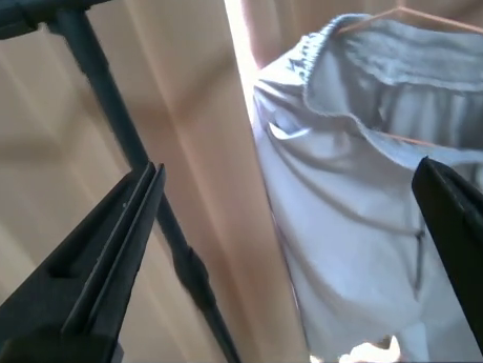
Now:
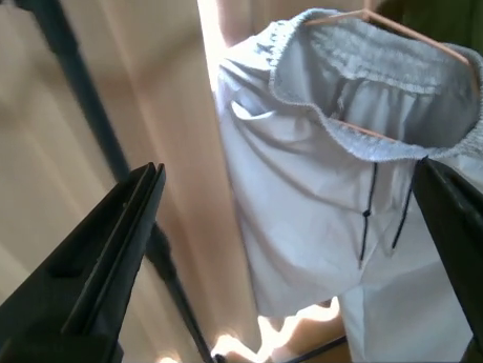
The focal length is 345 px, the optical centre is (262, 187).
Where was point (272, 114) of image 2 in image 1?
[309, 131]
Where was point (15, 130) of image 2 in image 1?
[64, 164]
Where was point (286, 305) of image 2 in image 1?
[337, 342]
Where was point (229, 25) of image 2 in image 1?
[260, 46]
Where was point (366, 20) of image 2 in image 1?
[403, 19]
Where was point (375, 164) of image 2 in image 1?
hidden
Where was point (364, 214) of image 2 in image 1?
[417, 235]
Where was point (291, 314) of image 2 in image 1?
[344, 352]
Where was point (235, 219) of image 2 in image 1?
[278, 248]
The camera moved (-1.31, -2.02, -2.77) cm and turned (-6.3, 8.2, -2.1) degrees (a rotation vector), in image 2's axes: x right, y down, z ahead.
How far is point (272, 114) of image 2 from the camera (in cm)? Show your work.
In image 1: (309, 131)
Lens distortion: small
With the camera's turn undone = (309, 131) rotated by (6.3, -8.2, 2.1) degrees = (263, 93)
Disparity in y = 93 - 114 = -21 px
Pixels from centre = 93 - 187 = -94 px
Depth = (focal length * move down - pixels from centre * move ahead) / disparity = (345 * (-2.02) - (-94) * (-2.77)) / (-21) = (-696.9 - 260.38) / (-21) = -957.28 / (-21) = 45.6 cm
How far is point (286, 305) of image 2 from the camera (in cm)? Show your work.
In image 1: (337, 342)
Lens distortion: small
With the camera's turn undone = (337, 342) rotated by (6.3, -8.2, 2.1) degrees = (280, 298)
Disparity in y = 298 - 305 = -7 px, too small to triangulate
Estimated depth: about 76.9 cm
